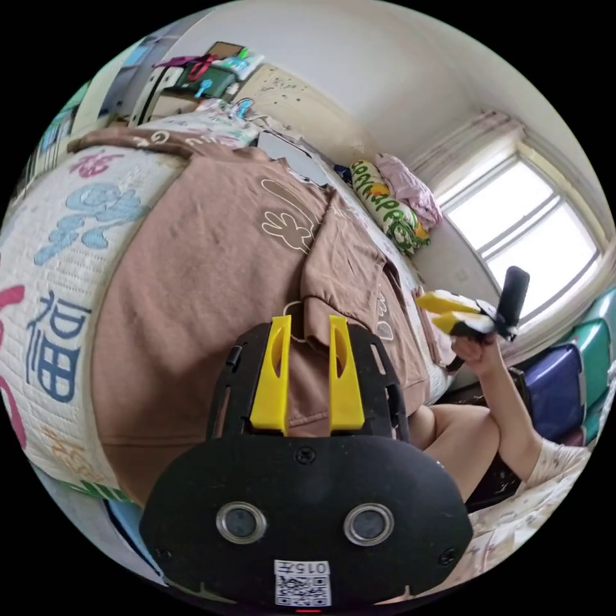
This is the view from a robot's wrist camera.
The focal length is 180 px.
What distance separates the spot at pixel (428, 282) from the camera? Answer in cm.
Looks like 173 centimetres.
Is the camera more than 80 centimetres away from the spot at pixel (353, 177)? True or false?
True.
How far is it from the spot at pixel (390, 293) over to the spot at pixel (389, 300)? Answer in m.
approx 0.05 metres
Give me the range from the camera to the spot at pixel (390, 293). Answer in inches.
24 inches from the camera.
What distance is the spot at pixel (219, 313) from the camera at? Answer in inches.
8 inches or so.
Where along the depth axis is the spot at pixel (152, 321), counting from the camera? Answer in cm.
The depth is 14 centimetres.
